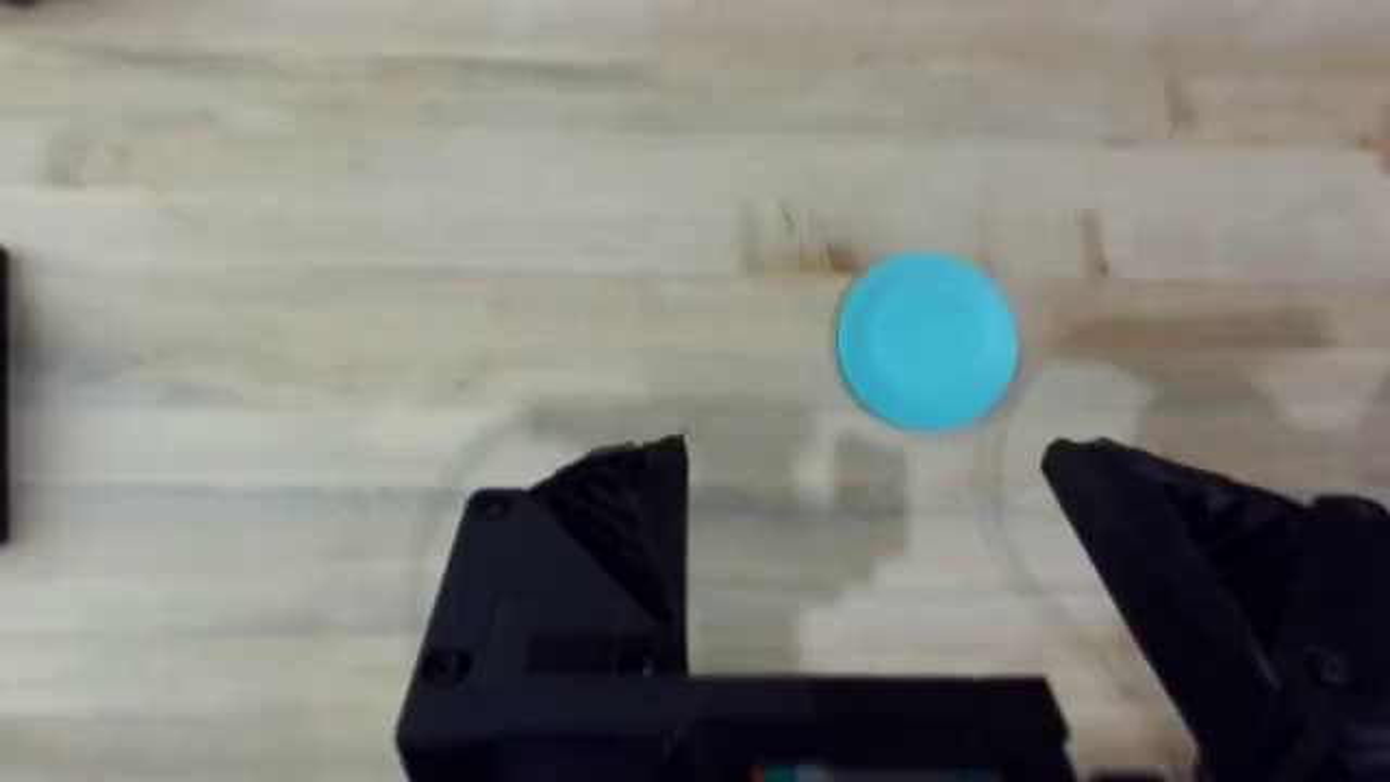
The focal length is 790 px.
The turquoise plate located at x=926, y=344 is at a depth of 50.1 cm.
The breadth of the turquoise plate located at x=926, y=344 is about 11.6 cm.
